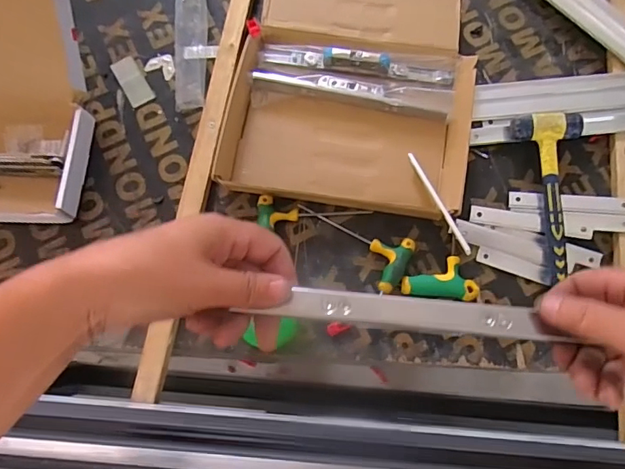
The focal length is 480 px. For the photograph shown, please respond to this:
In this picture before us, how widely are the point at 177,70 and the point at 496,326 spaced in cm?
50.4

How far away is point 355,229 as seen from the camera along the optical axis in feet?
1.84

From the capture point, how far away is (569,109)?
570 mm

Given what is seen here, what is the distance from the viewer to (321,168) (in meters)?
0.58

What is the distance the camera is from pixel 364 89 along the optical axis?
58.7 centimetres

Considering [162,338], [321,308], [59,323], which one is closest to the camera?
[59,323]

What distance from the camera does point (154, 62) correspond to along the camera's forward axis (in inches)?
25.08

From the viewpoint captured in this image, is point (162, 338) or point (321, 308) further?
point (162, 338)

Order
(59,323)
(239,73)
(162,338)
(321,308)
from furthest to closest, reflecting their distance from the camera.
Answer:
1. (239,73)
2. (162,338)
3. (321,308)
4. (59,323)

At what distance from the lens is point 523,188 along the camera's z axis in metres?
0.56

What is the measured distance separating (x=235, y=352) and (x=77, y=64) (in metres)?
0.38

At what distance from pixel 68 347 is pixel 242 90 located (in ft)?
1.34

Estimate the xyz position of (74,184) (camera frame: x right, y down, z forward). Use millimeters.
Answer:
(-270, -57, 576)

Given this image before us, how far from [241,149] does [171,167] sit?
87mm

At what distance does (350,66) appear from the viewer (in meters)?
0.60

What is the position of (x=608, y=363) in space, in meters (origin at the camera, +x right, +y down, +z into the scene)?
(0.185, 0.081, 0.287)

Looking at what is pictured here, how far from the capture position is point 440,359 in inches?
20.54

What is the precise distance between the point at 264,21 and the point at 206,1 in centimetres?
8.8

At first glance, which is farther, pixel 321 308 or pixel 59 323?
pixel 321 308

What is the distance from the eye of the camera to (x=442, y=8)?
62.3 cm

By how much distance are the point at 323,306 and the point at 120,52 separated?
1.667ft

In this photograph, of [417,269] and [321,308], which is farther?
[417,269]

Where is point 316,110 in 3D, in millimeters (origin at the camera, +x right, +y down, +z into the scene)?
(6, -152, 592)
